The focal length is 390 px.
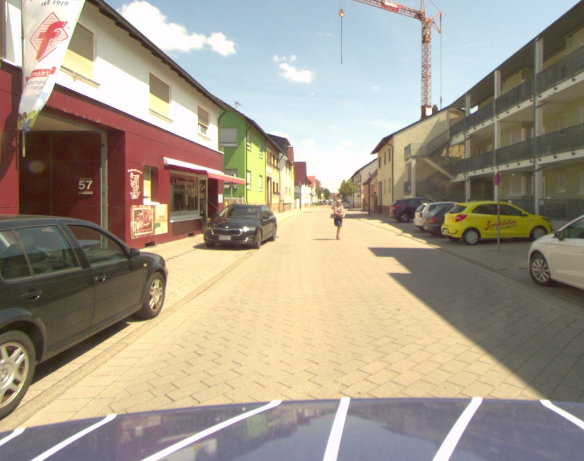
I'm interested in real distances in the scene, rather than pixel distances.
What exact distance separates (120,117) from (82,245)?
315 inches

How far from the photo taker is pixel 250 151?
1153 inches

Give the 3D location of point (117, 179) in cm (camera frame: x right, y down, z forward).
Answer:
(-479, -149, 1177)

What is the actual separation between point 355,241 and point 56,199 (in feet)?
34.0

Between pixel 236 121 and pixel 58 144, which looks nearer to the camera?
pixel 58 144

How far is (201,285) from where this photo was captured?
27.5ft

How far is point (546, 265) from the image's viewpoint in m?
6.25

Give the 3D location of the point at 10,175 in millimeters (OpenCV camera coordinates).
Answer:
(-5105, -1064, 7988)

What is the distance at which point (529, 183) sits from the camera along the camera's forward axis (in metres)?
21.8

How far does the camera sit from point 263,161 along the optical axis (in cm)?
3479

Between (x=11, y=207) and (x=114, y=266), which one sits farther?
(x=11, y=207)

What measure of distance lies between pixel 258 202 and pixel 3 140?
24858 mm

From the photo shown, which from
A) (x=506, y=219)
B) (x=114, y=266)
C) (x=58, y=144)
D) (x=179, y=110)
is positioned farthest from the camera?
(x=179, y=110)

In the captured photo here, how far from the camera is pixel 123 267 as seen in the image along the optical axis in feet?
15.9

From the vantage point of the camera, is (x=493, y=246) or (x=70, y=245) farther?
(x=493, y=246)

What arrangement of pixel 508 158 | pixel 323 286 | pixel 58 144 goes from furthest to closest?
1. pixel 508 158
2. pixel 58 144
3. pixel 323 286

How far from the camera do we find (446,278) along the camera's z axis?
8.25 m

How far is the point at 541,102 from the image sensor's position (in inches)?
662

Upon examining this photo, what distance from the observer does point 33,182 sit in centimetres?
1196

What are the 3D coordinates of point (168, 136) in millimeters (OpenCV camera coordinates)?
(-4269, -3414, 14518)

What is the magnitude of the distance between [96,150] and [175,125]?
4452mm

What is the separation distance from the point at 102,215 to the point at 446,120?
28.9 meters

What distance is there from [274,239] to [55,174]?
24.2ft
